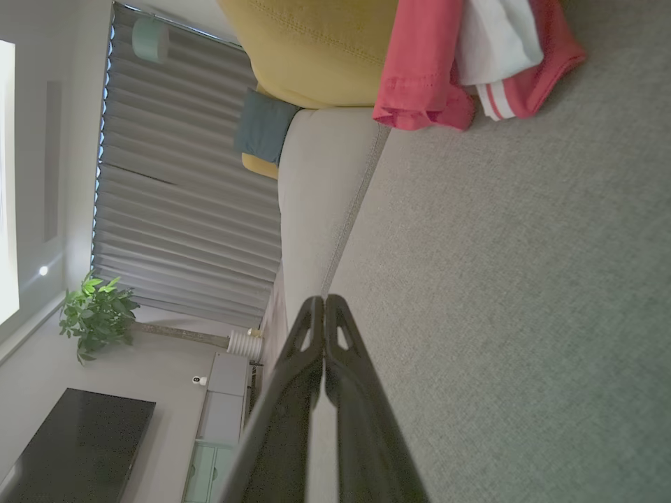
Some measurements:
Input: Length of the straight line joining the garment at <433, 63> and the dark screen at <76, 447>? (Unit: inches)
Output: 123.5 in.
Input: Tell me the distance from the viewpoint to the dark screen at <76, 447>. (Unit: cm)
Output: 221.1 cm.
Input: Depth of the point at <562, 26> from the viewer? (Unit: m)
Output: 0.165 m.
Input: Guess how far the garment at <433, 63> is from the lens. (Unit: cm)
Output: 18.6 cm.
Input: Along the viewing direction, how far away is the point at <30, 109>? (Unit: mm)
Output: 2694 mm.
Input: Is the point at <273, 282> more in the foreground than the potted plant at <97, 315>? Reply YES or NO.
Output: NO.
